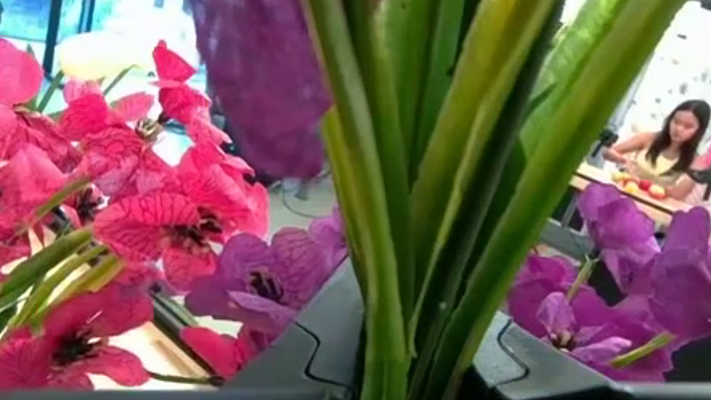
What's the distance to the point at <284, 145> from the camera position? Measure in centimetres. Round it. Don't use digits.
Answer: Seven centimetres.
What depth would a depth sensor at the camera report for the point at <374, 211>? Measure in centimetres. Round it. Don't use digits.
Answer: Six centimetres.
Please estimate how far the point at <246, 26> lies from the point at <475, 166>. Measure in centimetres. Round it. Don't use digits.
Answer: Three centimetres.
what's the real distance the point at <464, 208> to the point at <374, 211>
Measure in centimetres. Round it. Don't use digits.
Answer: One centimetre.
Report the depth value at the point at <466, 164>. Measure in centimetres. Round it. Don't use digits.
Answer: Six centimetres.
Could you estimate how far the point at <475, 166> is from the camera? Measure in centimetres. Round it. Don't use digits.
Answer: Six centimetres.
